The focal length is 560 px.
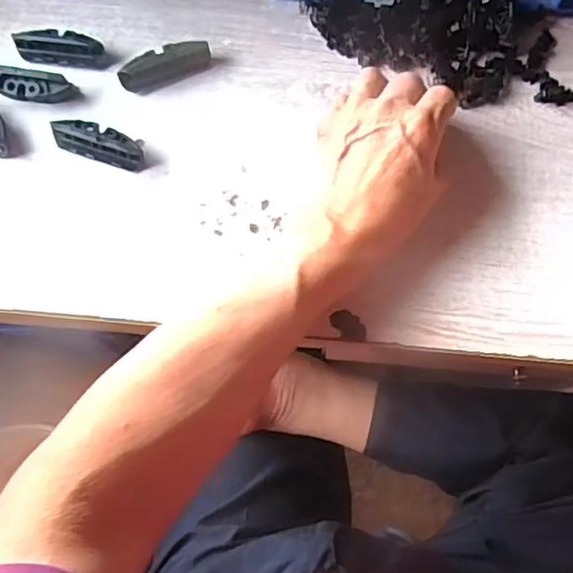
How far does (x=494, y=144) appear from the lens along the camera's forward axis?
1.394 ft

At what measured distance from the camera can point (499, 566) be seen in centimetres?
54.1

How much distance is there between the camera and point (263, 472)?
54.5cm

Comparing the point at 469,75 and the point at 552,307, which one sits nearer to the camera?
the point at 552,307

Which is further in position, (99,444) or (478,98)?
(478,98)

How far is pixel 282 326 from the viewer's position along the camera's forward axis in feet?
1.086

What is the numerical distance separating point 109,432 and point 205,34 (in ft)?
1.073

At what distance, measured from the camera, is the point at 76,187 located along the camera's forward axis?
1.371 feet

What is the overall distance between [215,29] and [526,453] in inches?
18.39

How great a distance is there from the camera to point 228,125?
43.6cm

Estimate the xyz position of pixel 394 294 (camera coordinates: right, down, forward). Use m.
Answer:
(0.075, 0.005, 0.391)

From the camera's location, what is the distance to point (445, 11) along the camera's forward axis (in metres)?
0.424

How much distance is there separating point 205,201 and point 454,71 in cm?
21.3

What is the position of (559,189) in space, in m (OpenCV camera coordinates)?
(0.201, -0.072, 0.413)

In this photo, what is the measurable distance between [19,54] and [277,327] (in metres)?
0.319

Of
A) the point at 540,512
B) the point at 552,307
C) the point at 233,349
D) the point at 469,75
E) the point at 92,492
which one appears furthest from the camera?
the point at 540,512

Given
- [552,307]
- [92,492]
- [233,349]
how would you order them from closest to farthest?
[92,492] → [233,349] → [552,307]

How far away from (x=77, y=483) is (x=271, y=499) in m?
0.313

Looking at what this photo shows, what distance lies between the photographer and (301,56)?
45.1 centimetres

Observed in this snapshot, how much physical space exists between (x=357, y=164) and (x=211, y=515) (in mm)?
342

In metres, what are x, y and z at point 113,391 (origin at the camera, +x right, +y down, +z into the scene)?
(-0.091, 0.055, 0.299)

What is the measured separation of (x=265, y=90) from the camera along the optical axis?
441 mm
